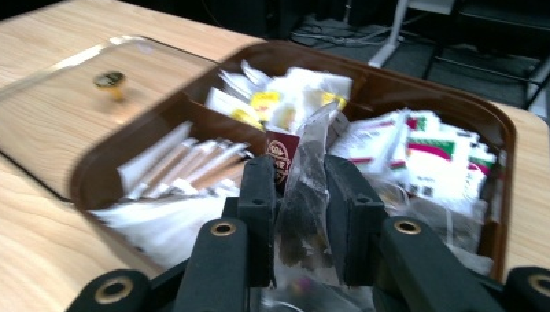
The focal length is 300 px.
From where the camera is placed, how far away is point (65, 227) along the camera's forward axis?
233mm

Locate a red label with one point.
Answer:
(283, 156)

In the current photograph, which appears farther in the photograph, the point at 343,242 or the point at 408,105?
the point at 408,105

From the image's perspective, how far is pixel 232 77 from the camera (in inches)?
11.79

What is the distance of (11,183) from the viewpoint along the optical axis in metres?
0.264

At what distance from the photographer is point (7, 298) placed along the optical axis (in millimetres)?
195

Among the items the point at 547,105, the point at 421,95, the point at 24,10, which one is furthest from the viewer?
the point at 547,105

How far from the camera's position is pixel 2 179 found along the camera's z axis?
26.7 centimetres

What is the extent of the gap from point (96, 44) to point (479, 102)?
50.8 centimetres

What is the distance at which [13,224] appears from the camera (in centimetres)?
23.4

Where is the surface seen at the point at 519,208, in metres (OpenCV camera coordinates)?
(0.205, 0.044, 0.251)

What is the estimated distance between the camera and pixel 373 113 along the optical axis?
30.7 centimetres

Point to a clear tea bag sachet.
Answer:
[307,179]

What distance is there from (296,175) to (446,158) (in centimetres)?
18.1

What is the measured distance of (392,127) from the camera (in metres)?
0.247

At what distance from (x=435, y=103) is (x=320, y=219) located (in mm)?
237

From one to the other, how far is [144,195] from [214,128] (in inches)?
3.22

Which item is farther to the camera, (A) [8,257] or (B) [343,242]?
(A) [8,257]

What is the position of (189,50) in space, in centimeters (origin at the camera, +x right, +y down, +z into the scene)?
(-12.7, -15.8, 44.4)
